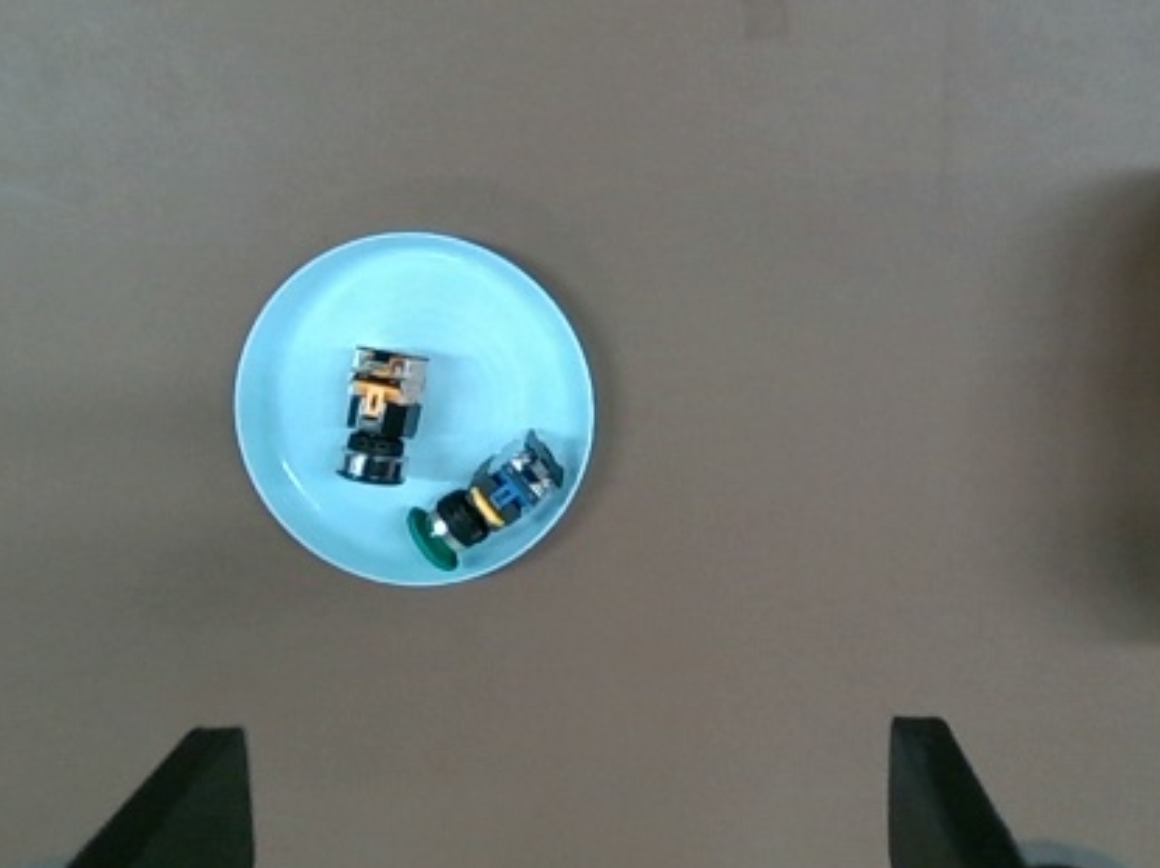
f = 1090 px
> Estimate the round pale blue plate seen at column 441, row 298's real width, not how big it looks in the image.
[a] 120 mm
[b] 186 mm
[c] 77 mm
b
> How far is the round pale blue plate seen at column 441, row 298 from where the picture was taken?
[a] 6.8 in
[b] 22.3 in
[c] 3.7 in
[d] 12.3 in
b
